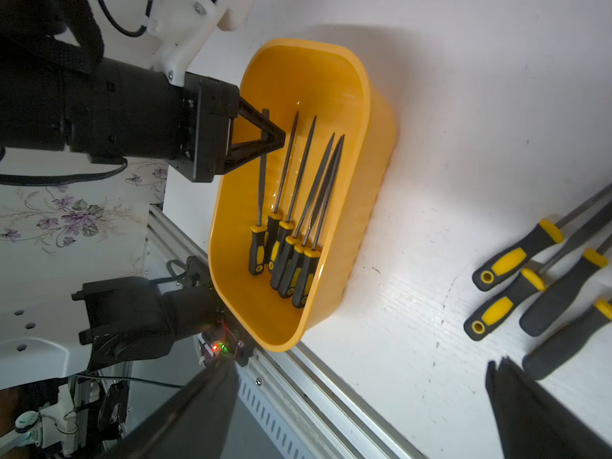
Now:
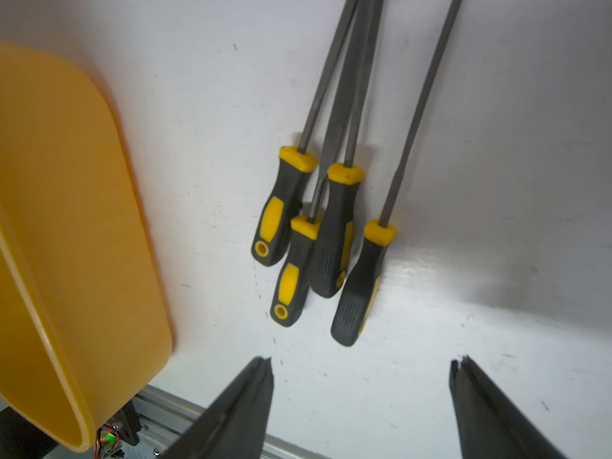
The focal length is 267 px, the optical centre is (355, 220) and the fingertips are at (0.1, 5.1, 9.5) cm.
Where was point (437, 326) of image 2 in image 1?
out of view
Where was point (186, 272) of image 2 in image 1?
[382, 261]
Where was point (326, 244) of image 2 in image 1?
[559, 299]
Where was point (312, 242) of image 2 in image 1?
[538, 291]
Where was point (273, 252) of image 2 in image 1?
[495, 283]
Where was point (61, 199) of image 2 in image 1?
[361, 185]
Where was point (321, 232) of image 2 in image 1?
[554, 289]
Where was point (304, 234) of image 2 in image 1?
[532, 282]
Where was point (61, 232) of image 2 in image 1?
[352, 205]
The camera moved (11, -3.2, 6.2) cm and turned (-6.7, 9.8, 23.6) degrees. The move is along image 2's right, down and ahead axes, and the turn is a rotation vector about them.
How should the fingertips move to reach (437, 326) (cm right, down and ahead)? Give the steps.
Same point in image 1: out of view, so can't triangulate
Estimated depth ~ 12.9 cm
Right of the camera ~ 4.0 cm
Down from the camera ~ 4.7 cm
Offset = (right, down, depth) - fingertips = (4.0, 4.7, 12.9) - (0.1, 5.1, 9.5) = (3.9, -0.4, 3.4) cm
Between the fingers? no
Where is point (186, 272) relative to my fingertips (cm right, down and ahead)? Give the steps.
Same point in image 1: (382, 261)
Lens distortion: small
With the camera's turn undone = (382, 261) rotated by (6.7, -9.8, -23.6) degrees = (345, 225)
Disparity in x = 345 - 186 = 159 px
Pixels from centre = 345 - 355 = -10 px
Depth = (focal length * move right - pixels from centre * move ahead) / disparity = (267 * 11 - (-10) * 6.2) / 159 = (2937 - (-62)) / 159 = 2999 / 159 = 18.9 cm
Right of the camera ~ -12.0 cm
Down from the camera ~ 3.4 cm
Offset = (right, down, depth) - fingertips = (-12.0, 3.4, 18.9) - (0.1, 5.1, 9.5) = (-12.1, -1.7, 9.4) cm
Between the fingers? no
